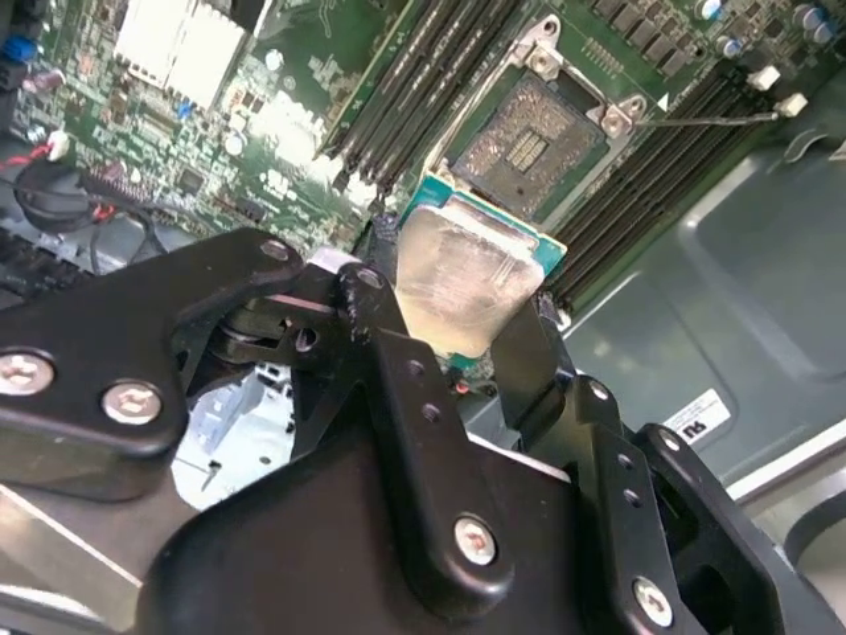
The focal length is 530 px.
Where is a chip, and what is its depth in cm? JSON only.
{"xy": [536, 138], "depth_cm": 25.1}
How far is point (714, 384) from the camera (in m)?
0.214
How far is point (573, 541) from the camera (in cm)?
7.9
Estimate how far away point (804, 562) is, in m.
0.301
